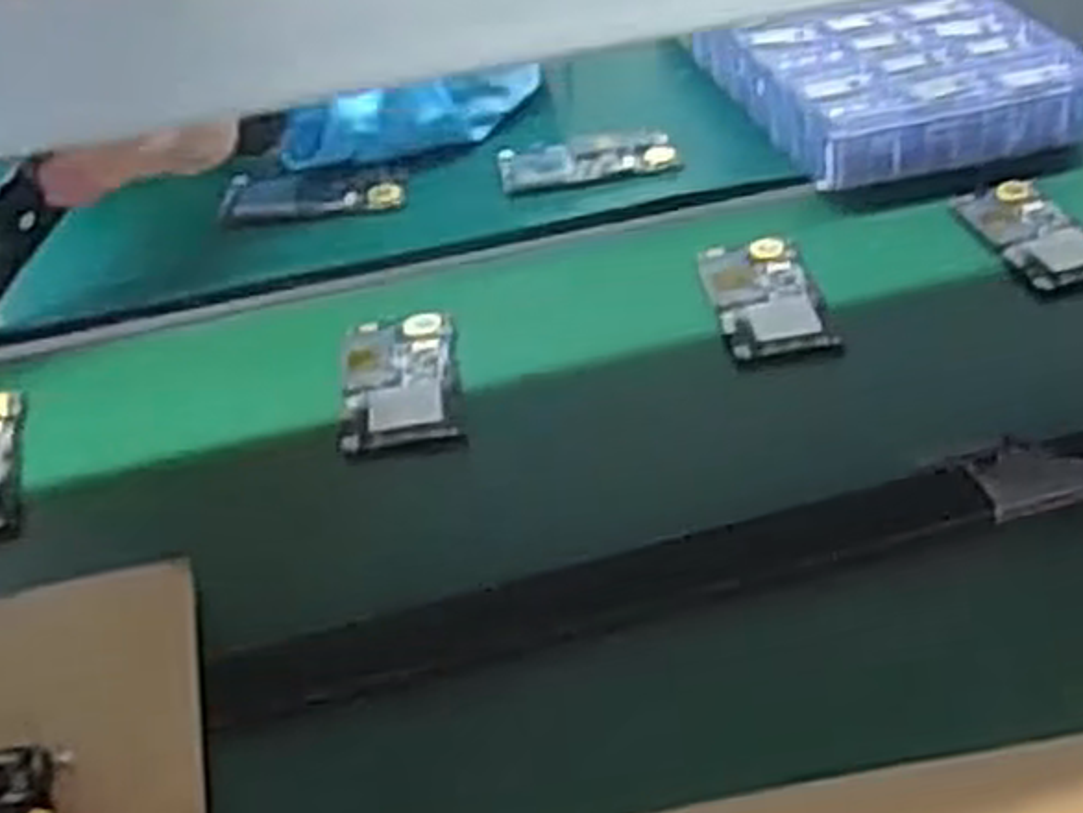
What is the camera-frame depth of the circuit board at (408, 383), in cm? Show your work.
Edge pixels: (401, 317), (401, 447)
True size parallel to the image plane ≈ 7.5 cm
Size in the image = 447 − 317 = 130 px
Focal length ≈ 1410 px
Distance = focal length × true size / size in the image = 1410 × 7.5 / 130 = 81.3 cm
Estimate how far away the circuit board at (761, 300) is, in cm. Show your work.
Edge pixels: (753, 239), (797, 355)
True size parallel to the image plane ≈ 7.6 cm
Size in the image = √((797 − 753)² + (355 − 239)²) = 124 px
Distance = focal length × true size / size in the image = 1410 × 7.6 / 124 = 86.4 cm
